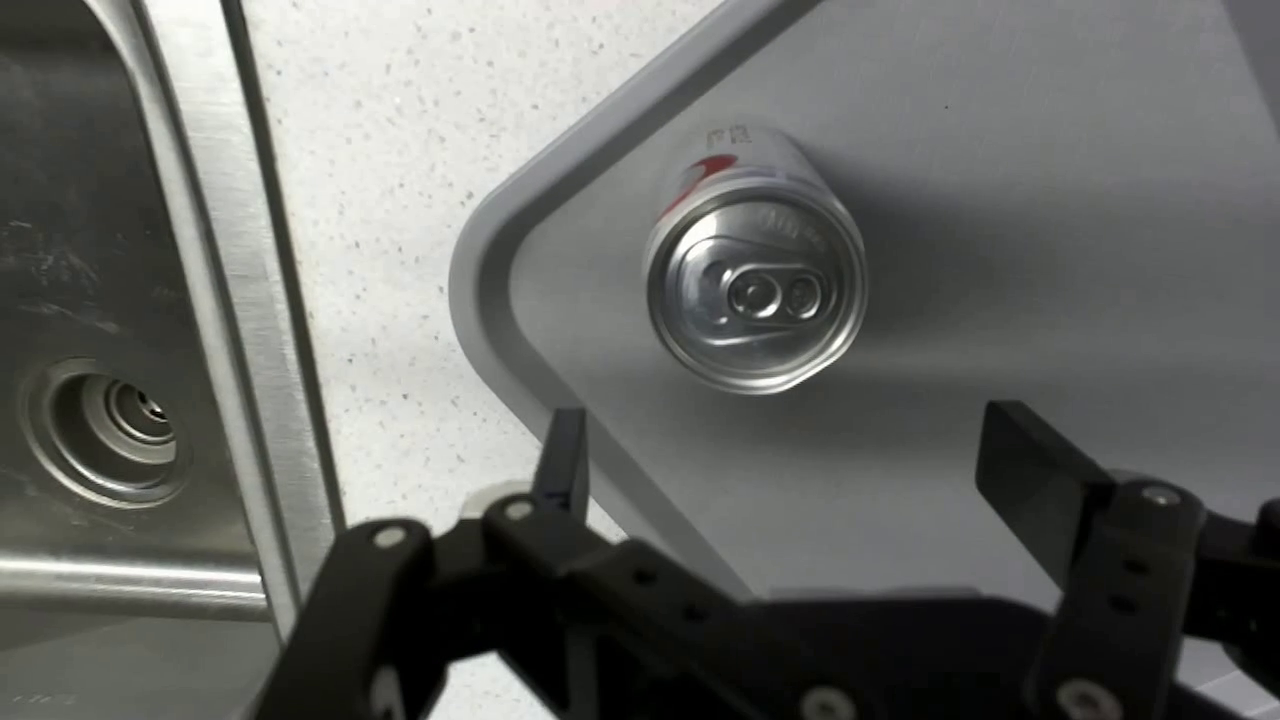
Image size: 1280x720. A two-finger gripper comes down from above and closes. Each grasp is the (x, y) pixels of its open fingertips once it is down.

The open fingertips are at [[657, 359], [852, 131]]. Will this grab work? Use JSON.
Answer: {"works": true}

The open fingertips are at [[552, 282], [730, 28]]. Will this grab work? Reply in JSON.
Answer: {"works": false, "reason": "slips"}

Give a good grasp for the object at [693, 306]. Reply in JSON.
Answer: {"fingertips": [[615, 286], [888, 221]]}

